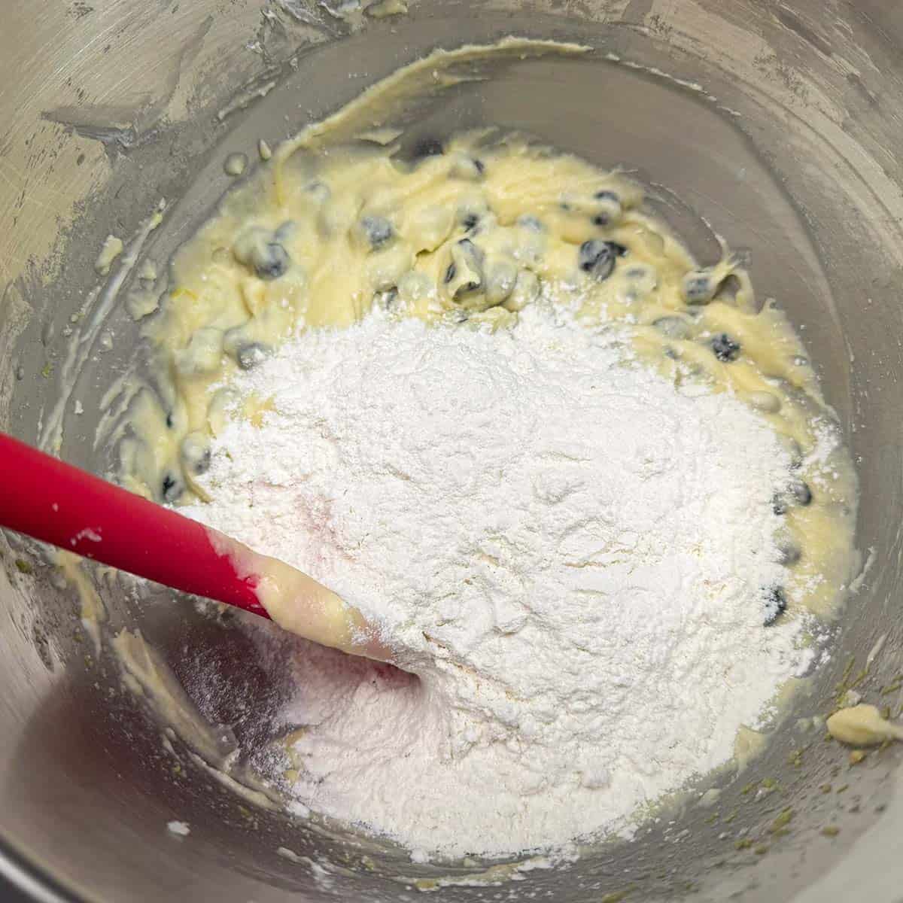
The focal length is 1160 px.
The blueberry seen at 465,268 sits 26.8 centimetres from the camera.
